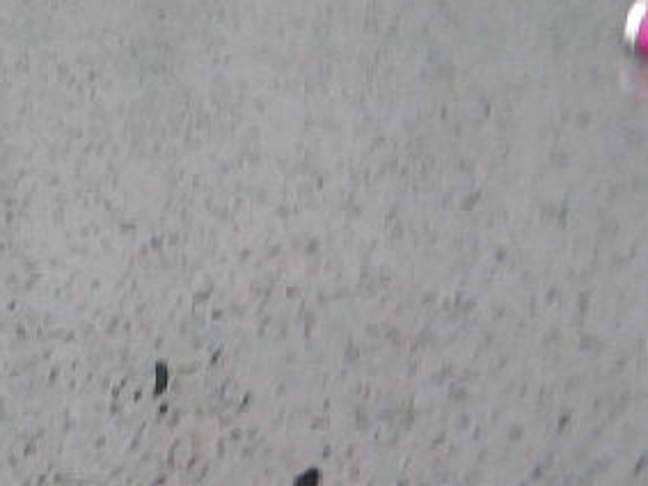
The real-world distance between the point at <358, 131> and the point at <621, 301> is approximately 95 mm.
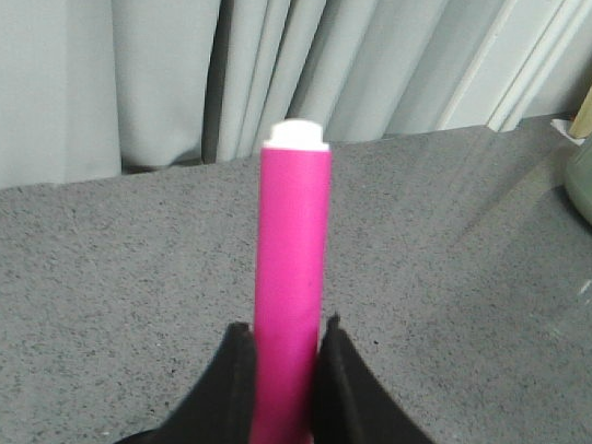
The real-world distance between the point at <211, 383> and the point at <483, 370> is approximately 424 mm.
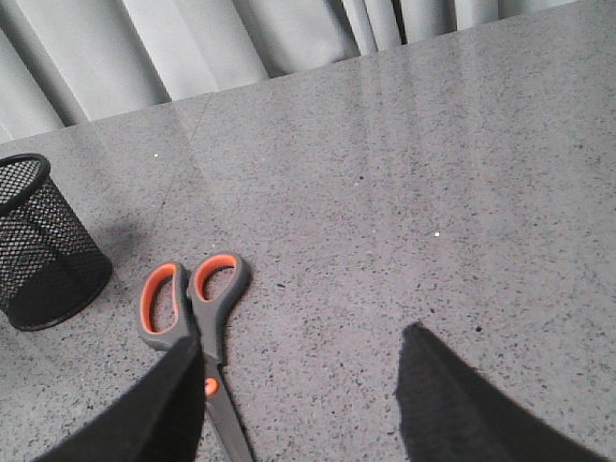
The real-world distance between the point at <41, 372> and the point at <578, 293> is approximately 323 mm.
